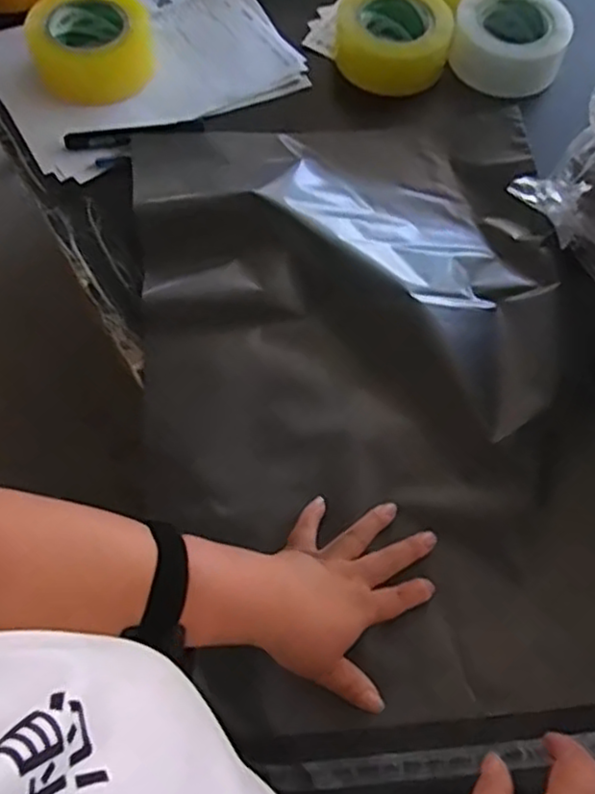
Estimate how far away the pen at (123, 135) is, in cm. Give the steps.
Edges: (64, 145), (204, 128)
Physical span across the view ≈ 14.2 cm
Span in the image = √((204 - 64)² + (145 - 128)²) = 141 px
Focal length ≈ 690 px
Depth = focal length · physical span / span in the image = 690 · 14.2 / 141 = 69.5 cm
